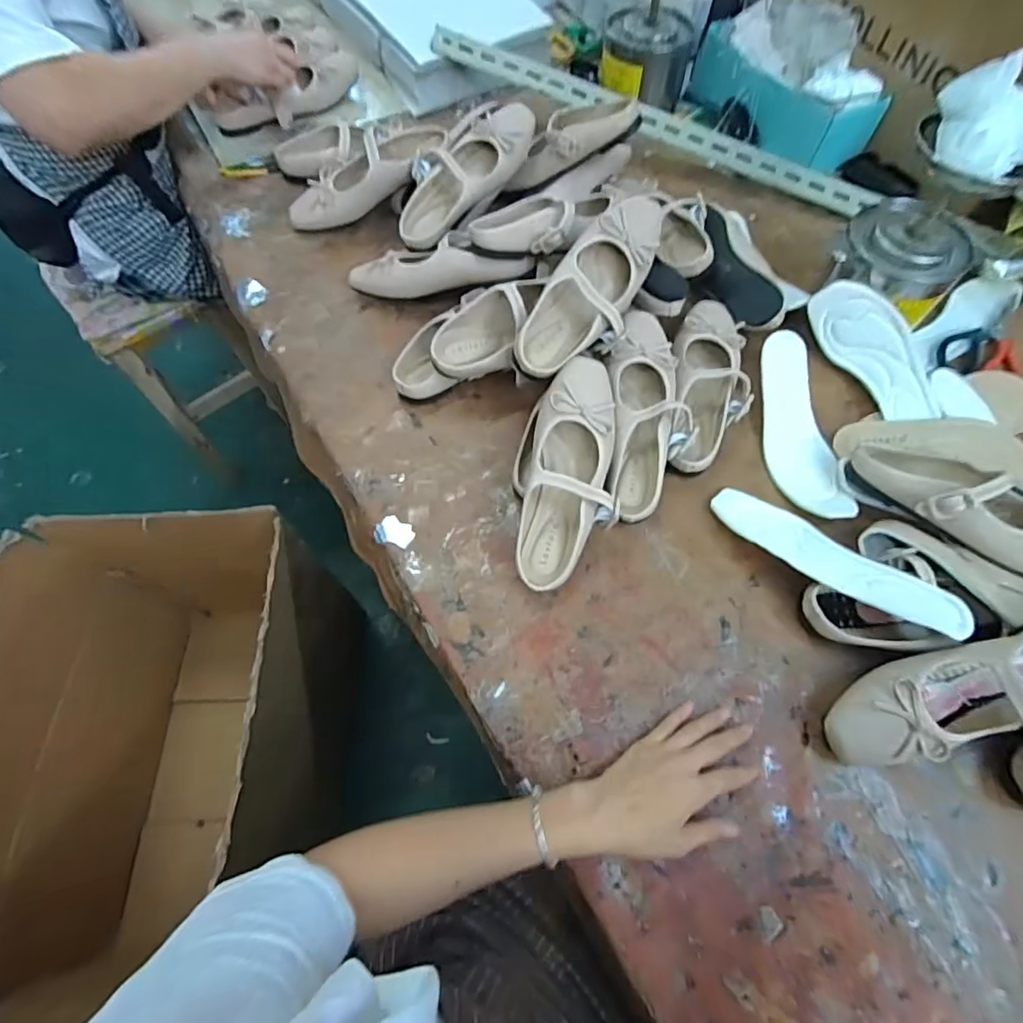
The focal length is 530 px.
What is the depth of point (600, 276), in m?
0.556
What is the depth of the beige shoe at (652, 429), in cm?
59.2
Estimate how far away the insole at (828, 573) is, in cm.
52.5
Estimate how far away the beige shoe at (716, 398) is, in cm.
63.9
